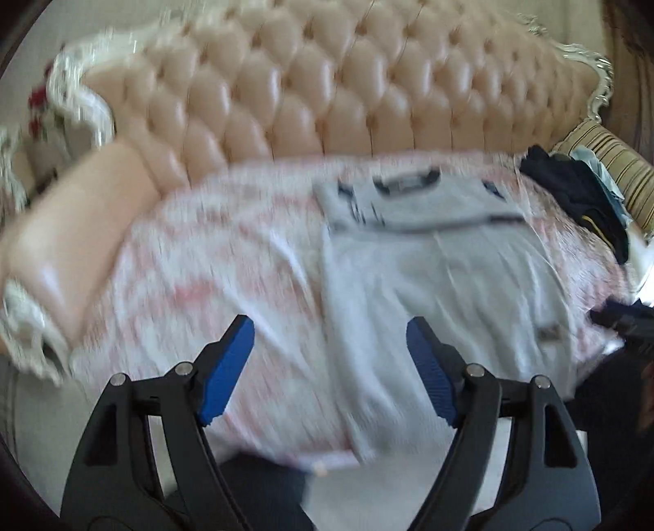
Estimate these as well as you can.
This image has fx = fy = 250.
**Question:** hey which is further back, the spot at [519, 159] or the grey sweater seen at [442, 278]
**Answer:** the spot at [519, 159]

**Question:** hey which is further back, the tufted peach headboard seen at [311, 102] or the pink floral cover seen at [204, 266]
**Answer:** the tufted peach headboard

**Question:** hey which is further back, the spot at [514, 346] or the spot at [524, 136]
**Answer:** the spot at [524, 136]

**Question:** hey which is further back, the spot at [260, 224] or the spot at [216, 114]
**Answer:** the spot at [216, 114]

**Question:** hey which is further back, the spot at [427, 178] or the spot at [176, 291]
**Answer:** the spot at [427, 178]

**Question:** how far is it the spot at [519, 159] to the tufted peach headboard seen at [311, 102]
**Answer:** approximately 630 millimetres

